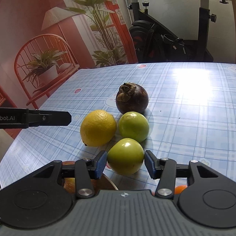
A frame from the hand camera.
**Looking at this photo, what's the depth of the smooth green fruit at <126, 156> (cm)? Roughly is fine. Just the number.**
13

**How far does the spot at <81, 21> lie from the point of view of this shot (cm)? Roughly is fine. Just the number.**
75

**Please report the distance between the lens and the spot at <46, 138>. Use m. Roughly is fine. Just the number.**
0.32

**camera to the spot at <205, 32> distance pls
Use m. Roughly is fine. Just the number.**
0.57

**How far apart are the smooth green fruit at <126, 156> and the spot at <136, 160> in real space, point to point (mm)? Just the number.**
12

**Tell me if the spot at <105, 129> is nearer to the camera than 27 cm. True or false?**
True.

